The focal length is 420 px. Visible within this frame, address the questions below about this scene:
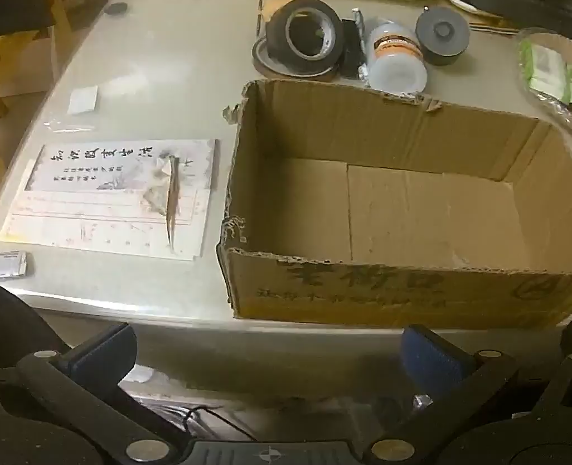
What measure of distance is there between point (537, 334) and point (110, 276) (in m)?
0.299

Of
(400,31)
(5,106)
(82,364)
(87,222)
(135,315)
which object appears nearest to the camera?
(82,364)

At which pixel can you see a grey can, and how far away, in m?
(443, 37), 0.373 m

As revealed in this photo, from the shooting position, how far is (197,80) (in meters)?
0.369

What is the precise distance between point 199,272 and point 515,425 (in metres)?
0.224

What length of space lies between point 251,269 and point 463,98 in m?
0.319

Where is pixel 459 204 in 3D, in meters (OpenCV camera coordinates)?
(0.135, -0.022, 0.303)

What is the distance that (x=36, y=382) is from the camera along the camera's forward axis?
0.242 ft

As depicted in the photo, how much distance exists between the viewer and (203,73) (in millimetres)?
376

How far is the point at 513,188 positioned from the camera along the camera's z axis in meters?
0.314

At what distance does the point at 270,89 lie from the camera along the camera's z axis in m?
0.260

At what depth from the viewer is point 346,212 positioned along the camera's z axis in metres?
0.290

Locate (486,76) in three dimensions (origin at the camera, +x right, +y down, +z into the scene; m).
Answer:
(0.234, -0.179, 0.416)

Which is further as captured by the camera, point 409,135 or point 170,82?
point 170,82

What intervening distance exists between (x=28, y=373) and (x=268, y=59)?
37.0 centimetres

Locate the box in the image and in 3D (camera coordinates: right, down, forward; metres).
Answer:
(412,296), at (0.066, 0.033, 0.207)

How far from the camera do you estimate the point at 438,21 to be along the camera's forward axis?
1.219ft

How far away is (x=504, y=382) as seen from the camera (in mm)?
79

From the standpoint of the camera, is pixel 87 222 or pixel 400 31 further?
pixel 400 31

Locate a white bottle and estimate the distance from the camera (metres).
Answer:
[396, 57], 0.327 metres
